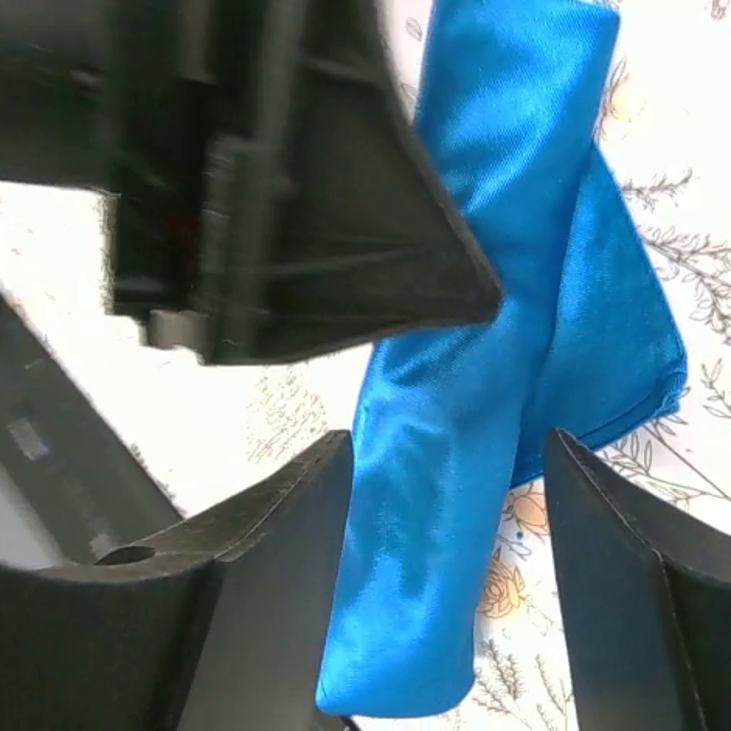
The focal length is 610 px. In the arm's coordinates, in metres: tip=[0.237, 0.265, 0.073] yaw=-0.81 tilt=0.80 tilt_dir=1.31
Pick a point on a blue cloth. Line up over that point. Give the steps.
Blue cloth: pixel (457, 401)
Spot straight below the gripper: (518, 400)
Offset right in the image ≈ -0.016 m
Offset up in the image ≈ 0.001 m
Image right, in the arm's axes = (cos(yaw), sin(yaw)) = (cos(-0.81), sin(-0.81)) = (0.689, -0.724)
Image up, in the arm's axes = (-sin(yaw), cos(yaw)) = (0.724, 0.689)
Move = offset right × image right + offset up × image up = -0.016 × (0.689, -0.724) + 0.001 × (0.724, 0.689) = (-0.010, 0.012) m
New position = tip + move = (0.237, 0.265) + (-0.010, 0.012) = (0.227, 0.277) m
Distance to move = √((-0.010)² + 0.012²) = 0.016 m
Lined up to begin with (within 0.02 m)? 0.016 < 0.02, so yes
